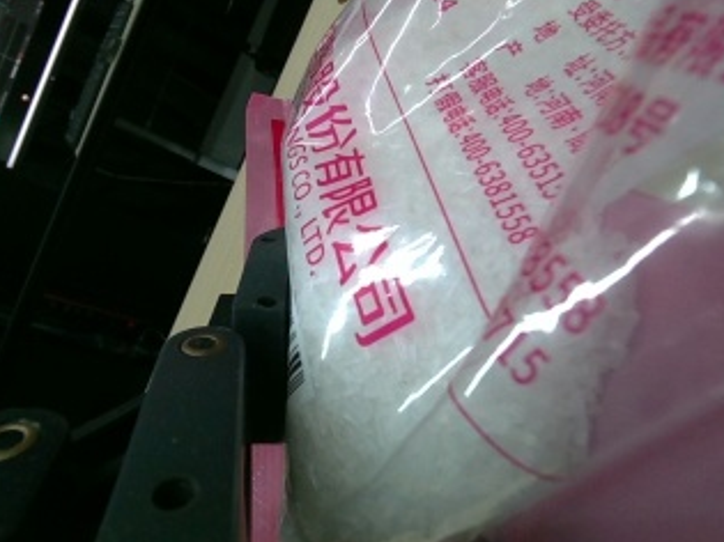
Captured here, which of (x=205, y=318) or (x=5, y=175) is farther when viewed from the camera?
(x=5, y=175)

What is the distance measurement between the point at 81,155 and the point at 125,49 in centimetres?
26.4

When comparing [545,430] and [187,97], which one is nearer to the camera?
[545,430]

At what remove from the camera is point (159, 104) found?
152.1 centimetres

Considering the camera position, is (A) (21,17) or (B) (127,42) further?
(A) (21,17)

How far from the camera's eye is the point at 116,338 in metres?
1.808

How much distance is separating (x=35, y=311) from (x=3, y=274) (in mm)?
432

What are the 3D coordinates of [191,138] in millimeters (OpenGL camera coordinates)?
(-558, 433, -1599)

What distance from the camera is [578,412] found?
6.0cm

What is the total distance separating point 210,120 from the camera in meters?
1.617

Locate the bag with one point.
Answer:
(440, 226)

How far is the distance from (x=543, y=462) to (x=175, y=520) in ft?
0.136

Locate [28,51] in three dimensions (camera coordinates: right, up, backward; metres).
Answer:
(-0.962, 0.635, -1.367)

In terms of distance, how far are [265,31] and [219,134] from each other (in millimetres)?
570

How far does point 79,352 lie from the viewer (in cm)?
137.1

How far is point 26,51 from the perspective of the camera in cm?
136.5

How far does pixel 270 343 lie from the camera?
8.6 cm

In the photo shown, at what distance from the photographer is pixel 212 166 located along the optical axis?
1.644 metres
